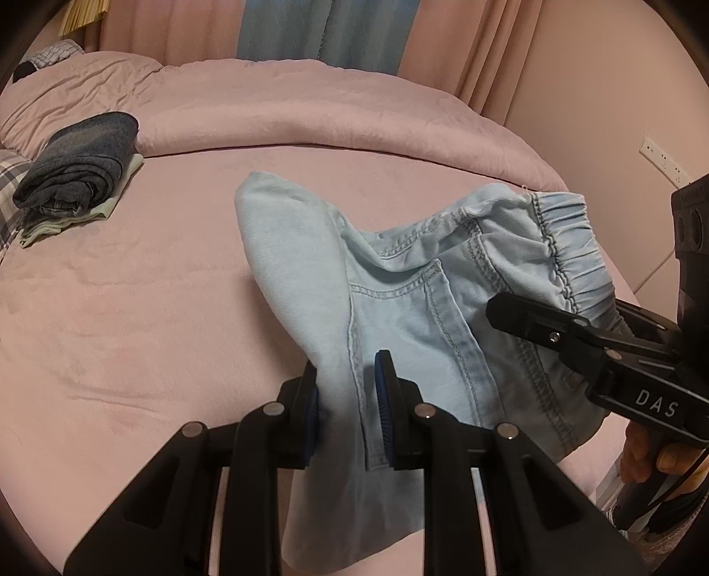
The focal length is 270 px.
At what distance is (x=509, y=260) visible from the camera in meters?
0.129

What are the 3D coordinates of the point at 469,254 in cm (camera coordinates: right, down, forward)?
(6.6, -2.3, 14.2)

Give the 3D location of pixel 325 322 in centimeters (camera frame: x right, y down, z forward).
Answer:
(-1.1, 1.1, 10.9)

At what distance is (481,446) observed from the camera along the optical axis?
6.4cm

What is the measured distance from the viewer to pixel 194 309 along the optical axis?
0.645ft

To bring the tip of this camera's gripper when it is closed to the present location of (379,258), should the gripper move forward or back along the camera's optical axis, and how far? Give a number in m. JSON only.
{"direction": "forward", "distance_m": 0.035}

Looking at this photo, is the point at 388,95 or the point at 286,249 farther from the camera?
the point at 388,95

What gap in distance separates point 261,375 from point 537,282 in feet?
0.584

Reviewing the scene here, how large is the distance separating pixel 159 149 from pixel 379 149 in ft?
1.308

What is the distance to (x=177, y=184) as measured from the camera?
0.303 meters

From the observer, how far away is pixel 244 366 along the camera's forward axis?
175 mm

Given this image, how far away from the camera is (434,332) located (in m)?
0.148

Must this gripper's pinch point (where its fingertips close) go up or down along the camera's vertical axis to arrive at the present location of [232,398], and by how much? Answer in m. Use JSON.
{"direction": "down", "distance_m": 0.033}

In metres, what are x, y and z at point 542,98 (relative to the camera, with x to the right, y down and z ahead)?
(0.982, -1.012, 0.869)

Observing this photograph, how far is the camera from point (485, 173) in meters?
0.515

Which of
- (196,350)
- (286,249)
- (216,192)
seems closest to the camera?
(286,249)

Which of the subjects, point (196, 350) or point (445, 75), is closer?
point (196, 350)

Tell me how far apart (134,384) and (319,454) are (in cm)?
15.4

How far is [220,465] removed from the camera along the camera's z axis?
0.062 m

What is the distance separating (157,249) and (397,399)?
27.0 centimetres

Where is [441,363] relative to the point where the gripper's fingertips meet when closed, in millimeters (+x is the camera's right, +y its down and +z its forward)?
(49, 3, 11)

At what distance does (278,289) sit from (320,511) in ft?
0.313

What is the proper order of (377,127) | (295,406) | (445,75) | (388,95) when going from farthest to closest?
(445,75) > (388,95) > (377,127) > (295,406)

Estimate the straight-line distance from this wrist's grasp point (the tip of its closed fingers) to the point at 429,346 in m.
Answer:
0.046

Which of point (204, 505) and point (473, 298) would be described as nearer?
point (204, 505)

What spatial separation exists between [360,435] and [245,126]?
0.461 metres

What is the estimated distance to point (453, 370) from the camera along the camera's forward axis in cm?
14.0
